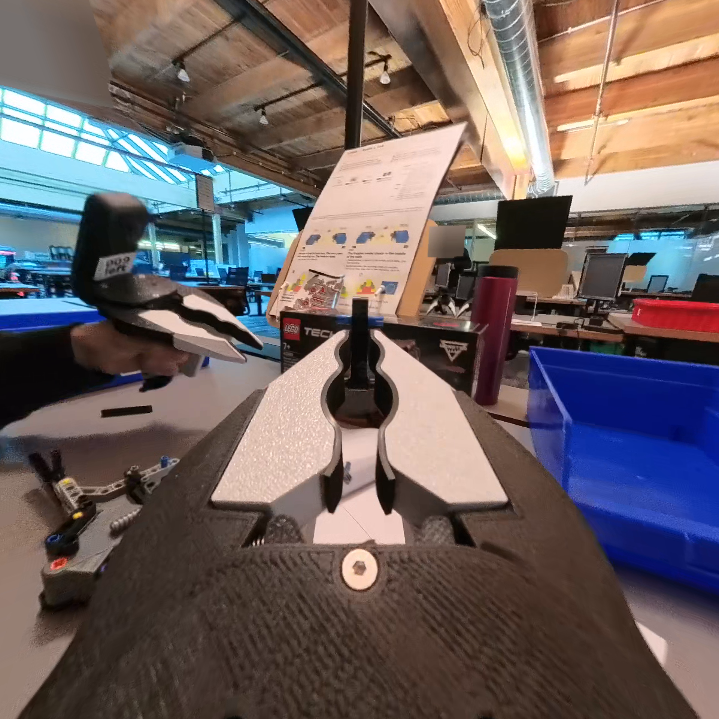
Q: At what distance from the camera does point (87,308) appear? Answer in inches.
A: The camera is 43.7 inches from point (87,308).
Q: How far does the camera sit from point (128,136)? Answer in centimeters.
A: Approximately 490.9 centimeters.
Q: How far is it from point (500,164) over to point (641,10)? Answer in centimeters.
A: About 189.6 centimeters.
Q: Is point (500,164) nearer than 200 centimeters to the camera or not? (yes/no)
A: no
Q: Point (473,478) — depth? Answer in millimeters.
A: Somewhere near 68 millimeters.
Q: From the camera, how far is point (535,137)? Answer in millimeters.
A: Looks like 3665 millimeters.
